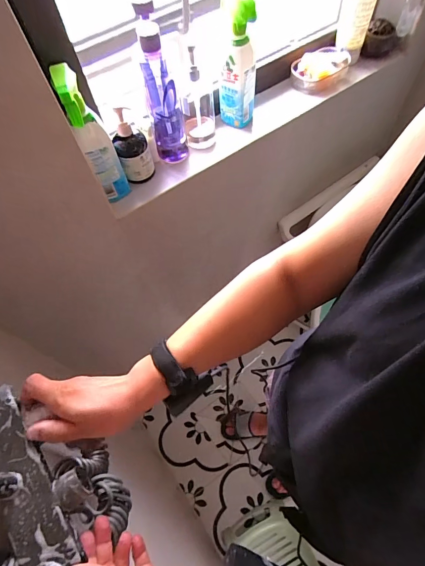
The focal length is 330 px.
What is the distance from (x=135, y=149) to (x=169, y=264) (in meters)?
0.353

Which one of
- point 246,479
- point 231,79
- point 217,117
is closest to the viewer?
point 231,79

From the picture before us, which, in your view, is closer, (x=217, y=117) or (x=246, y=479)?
(x=217, y=117)

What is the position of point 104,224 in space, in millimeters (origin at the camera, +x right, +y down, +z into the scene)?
(-222, -116, 702)

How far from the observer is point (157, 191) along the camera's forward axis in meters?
0.705

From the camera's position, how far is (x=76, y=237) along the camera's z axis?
689mm

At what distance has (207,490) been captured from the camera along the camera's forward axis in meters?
1.246

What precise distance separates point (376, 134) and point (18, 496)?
1.193 m

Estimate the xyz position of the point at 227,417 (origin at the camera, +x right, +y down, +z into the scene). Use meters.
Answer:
(0.066, 0.582, 1.354)

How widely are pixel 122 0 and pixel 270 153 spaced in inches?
22.92

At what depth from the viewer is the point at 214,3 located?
93.3 cm

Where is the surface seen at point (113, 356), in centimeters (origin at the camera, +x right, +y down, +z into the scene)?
(-29.8, 22.7, 98.7)

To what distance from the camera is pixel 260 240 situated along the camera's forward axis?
3.665ft

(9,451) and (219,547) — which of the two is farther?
(219,547)

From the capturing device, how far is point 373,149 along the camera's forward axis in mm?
1067

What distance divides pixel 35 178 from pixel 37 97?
0.141 meters

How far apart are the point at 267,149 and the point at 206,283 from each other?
0.483 meters

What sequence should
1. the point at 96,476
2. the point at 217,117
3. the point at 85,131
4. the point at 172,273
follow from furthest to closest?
the point at 172,273 > the point at 217,117 > the point at 85,131 > the point at 96,476

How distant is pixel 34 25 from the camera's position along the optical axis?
1.657ft

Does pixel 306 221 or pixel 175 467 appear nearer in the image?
pixel 306 221

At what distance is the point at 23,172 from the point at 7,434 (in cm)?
38.6

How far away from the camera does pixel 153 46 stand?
565 millimetres

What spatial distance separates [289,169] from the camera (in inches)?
36.68
